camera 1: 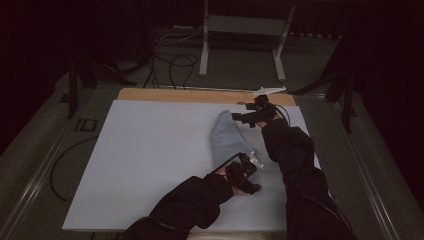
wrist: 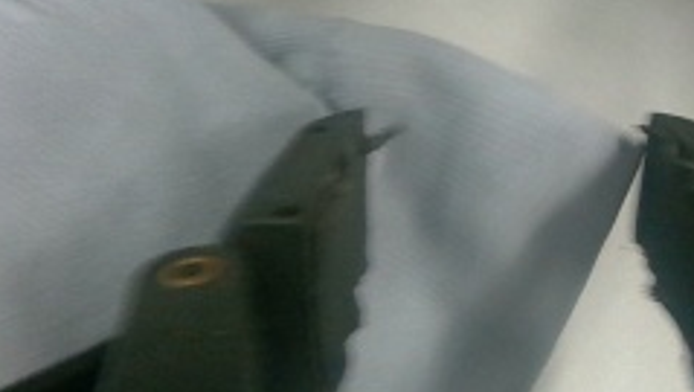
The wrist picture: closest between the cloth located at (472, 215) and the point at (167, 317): point at (167, 317)
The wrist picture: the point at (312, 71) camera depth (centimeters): 14.2
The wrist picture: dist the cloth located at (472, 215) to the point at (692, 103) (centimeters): 7.1
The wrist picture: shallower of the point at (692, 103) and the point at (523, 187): point at (523, 187)
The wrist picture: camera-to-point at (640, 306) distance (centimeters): 13.9
